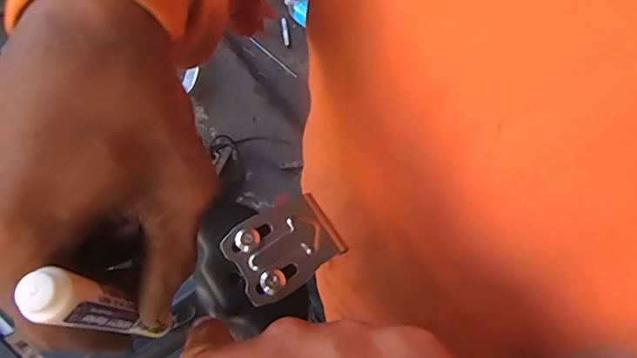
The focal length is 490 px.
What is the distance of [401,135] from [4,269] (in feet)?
0.58

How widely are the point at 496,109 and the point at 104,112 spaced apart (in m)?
0.14

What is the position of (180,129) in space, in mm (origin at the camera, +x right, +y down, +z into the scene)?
(-48, -17, 171)

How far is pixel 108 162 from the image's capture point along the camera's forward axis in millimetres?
152

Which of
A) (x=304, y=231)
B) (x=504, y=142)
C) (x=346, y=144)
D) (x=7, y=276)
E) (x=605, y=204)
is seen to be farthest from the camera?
(x=346, y=144)

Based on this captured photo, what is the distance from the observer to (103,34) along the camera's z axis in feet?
0.52

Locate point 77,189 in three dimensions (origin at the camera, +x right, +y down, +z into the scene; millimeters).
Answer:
(-72, 3, 148)

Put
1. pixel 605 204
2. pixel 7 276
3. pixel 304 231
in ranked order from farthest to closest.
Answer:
pixel 304 231
pixel 605 204
pixel 7 276

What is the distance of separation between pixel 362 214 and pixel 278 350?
7.09 inches

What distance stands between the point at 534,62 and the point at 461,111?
4.3cm

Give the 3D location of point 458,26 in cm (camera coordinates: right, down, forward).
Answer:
(5.3, -5.8, 18.9)

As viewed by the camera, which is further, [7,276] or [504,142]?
[504,142]

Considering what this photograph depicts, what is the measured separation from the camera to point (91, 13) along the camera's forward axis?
159 millimetres

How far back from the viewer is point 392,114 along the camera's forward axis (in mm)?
249

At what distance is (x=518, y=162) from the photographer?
0.605ft

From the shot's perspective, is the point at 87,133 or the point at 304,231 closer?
the point at 87,133

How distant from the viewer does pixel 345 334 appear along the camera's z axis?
0.15 m

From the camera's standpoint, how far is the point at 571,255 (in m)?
0.19

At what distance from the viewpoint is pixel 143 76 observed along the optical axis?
0.16m

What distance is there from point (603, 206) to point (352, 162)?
0.559ft

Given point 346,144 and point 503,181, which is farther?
point 346,144

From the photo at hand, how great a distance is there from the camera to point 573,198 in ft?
0.57

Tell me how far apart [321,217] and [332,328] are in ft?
0.38
